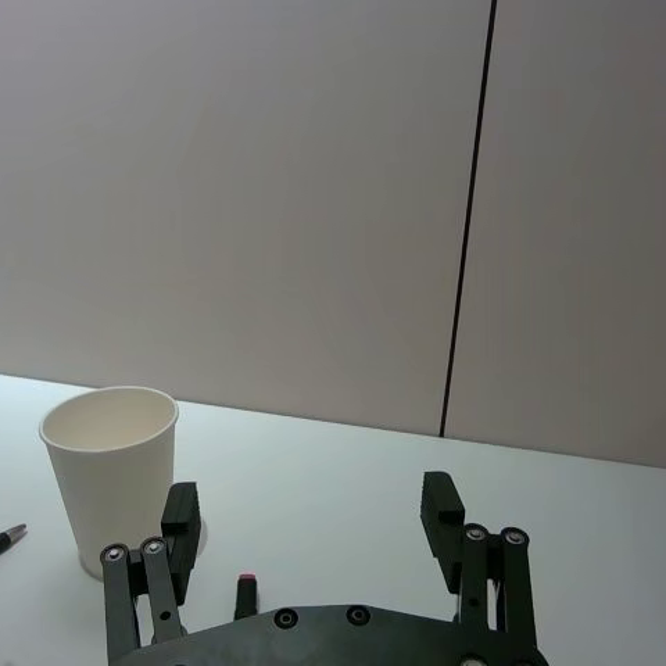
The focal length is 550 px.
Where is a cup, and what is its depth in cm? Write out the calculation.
Pixel: (125, 471)
Opposite edges: (62, 495), (172, 460)
Size in the image = sqrt((172 - 62)^2 + (495 - 460)^2) = 115 px
Actual size: about 7.0 cm
Distance = focal length * actual size / size in the image = 550 * 7.0 / 115 = 33.5 cm
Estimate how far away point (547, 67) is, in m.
0.423
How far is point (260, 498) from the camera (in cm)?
46.4
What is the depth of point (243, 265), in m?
0.551
